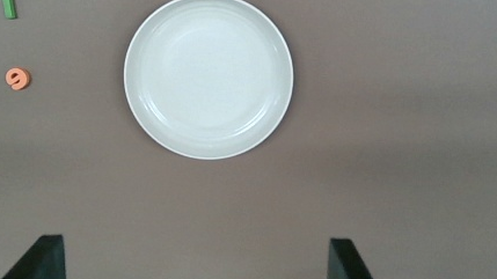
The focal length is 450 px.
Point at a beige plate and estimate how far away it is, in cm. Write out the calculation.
Location: (145, 107)
Opposite edges: (123, 76), (293, 76)
Span in the image = 293 - 123 = 170 px
Real span: about 19.9 cm
Distance = focal length * real span / span in the image = 450 * 19.9 / 170 = 52.7 cm
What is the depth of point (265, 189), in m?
0.578
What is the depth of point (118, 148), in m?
0.568
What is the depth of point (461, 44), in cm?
54.0
